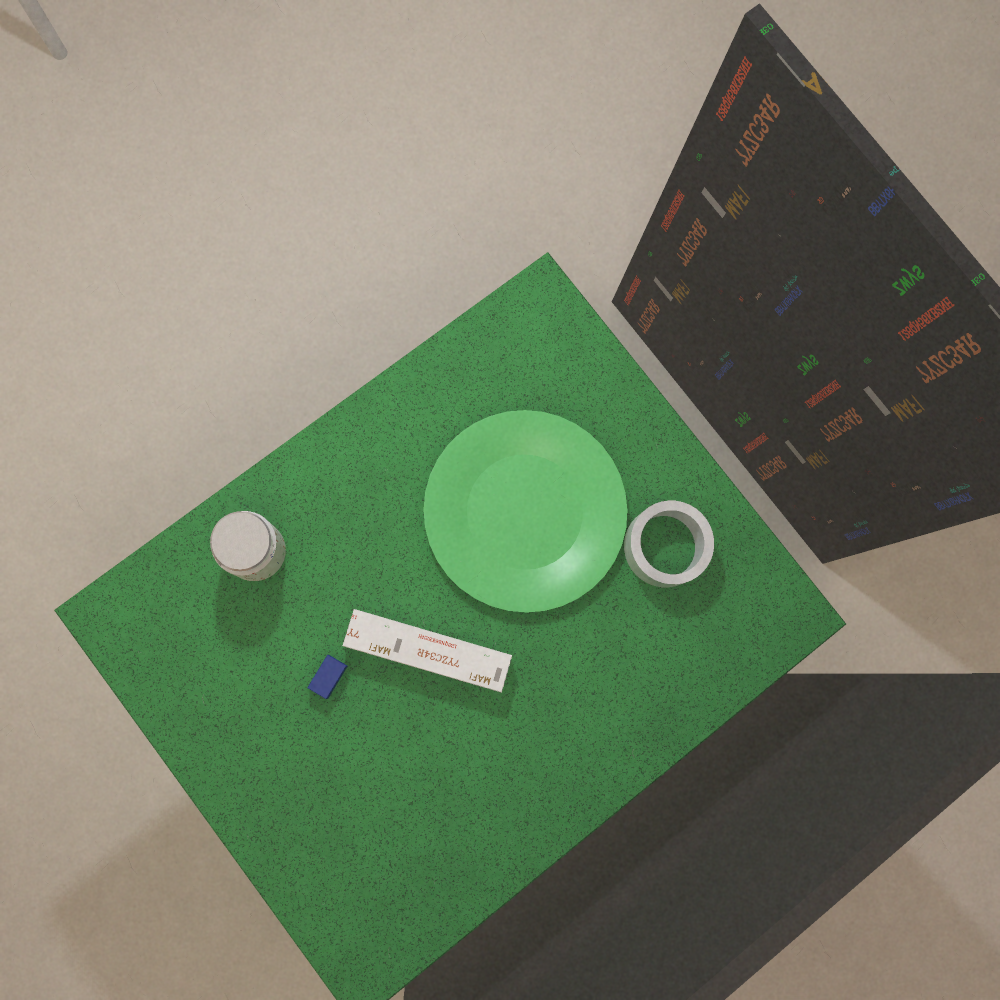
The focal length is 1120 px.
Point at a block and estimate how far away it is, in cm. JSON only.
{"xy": [327, 677], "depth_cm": 129.5}
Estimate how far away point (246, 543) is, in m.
1.24
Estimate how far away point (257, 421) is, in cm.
199.8
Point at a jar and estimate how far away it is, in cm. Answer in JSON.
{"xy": [247, 546], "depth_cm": 123.4}
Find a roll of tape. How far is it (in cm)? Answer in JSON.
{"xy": [694, 526], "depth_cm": 134.3}
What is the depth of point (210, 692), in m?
1.31
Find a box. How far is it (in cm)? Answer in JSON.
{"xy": [427, 650], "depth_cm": 129.4}
